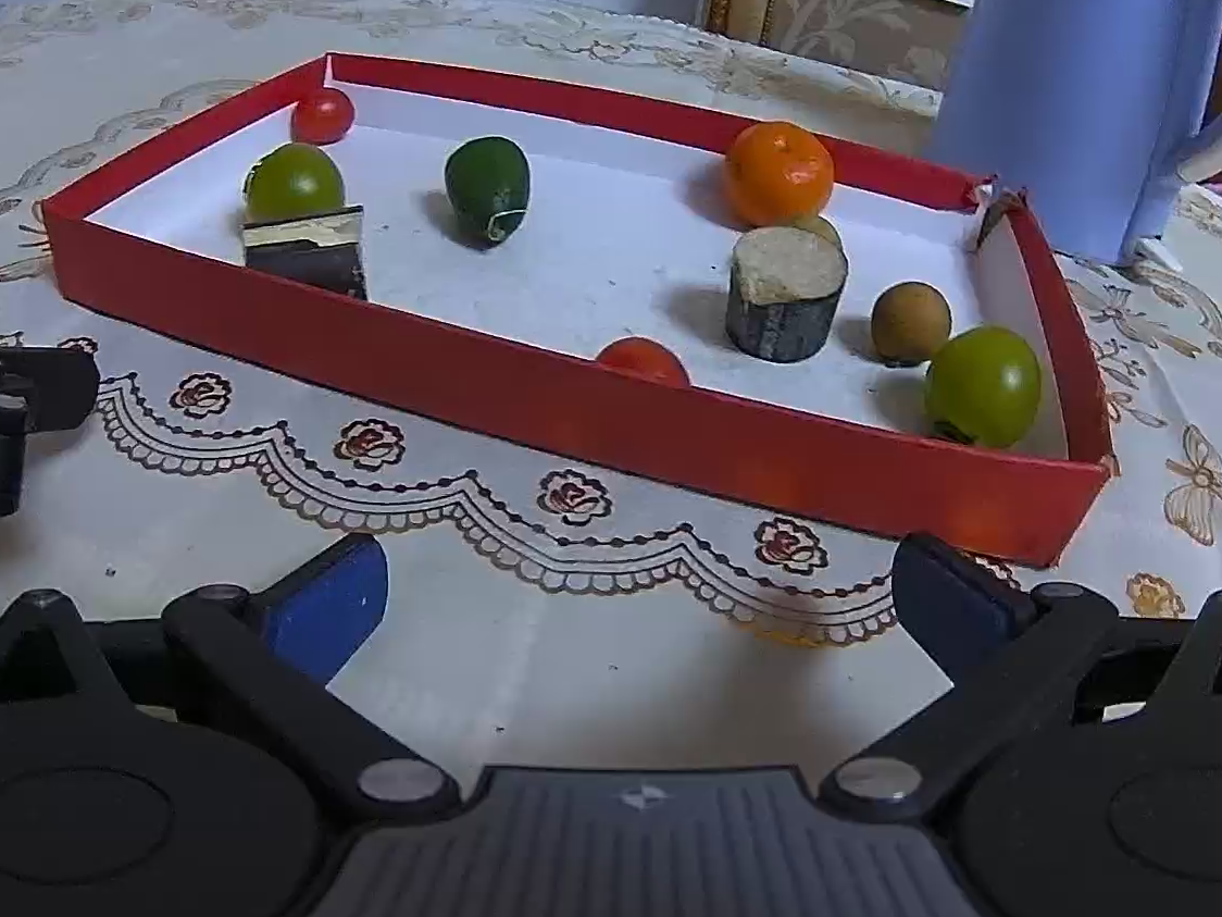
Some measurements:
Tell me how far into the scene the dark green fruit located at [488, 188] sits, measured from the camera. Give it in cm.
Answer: 26.8 centimeters
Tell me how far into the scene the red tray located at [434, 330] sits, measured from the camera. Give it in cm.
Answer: 18.3 centimeters
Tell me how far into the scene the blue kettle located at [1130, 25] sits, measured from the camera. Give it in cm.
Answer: 31.5 centimeters
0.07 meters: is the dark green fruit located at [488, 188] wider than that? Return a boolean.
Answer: False
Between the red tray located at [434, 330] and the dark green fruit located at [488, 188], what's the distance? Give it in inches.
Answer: 3.9 inches
